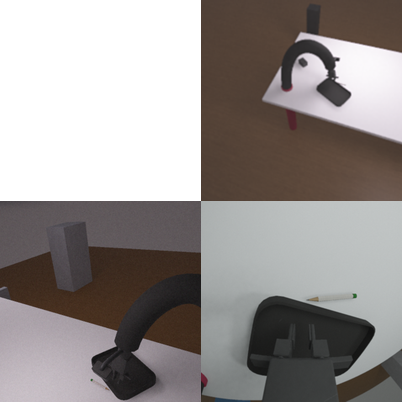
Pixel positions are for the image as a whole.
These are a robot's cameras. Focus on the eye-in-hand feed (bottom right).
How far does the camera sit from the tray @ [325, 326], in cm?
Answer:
18.9 cm.
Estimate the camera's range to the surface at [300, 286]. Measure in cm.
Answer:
Looks like 15.8 cm.
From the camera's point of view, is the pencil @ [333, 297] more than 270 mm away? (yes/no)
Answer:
No
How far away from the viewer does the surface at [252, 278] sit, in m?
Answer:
0.139 m or so.
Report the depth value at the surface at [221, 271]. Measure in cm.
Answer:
12.5 cm from the camera.
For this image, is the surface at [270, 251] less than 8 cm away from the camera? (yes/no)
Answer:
No
